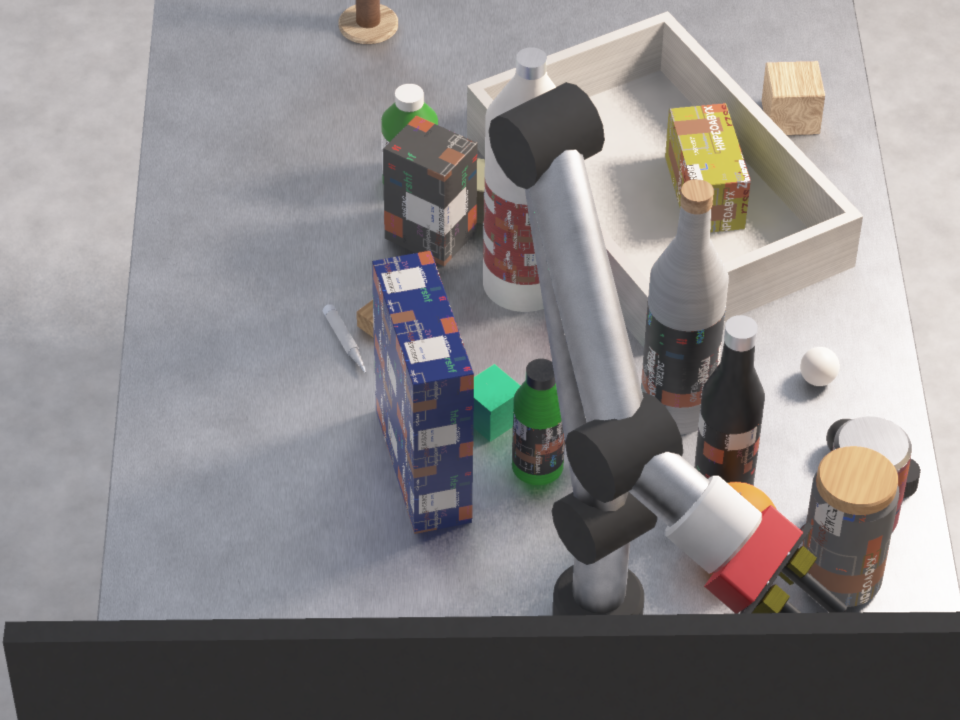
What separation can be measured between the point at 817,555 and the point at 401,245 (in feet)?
2.040

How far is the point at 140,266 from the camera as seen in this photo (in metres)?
2.887

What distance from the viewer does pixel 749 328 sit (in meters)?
2.514

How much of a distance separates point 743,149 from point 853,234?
0.660 ft

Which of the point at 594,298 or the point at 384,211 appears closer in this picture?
the point at 594,298

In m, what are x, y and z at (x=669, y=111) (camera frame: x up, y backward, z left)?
(0.270, -2.954, -0.206)

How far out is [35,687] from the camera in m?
2.094

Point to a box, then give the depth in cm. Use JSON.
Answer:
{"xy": [430, 189], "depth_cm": 282.1}

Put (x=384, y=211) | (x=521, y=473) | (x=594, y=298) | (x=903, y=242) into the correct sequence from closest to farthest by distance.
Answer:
(x=594, y=298) < (x=521, y=473) < (x=384, y=211) < (x=903, y=242)

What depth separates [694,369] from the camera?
8.740 ft

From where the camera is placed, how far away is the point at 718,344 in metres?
2.663

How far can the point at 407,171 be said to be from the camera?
2.824 metres

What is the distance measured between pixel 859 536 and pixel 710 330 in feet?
0.865

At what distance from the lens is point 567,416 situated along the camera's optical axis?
2383mm

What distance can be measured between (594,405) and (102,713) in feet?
1.510

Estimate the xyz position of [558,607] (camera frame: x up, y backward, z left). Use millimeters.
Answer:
(-231, -2540, -73)

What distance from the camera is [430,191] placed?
2.823 metres

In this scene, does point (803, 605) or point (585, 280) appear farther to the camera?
point (803, 605)
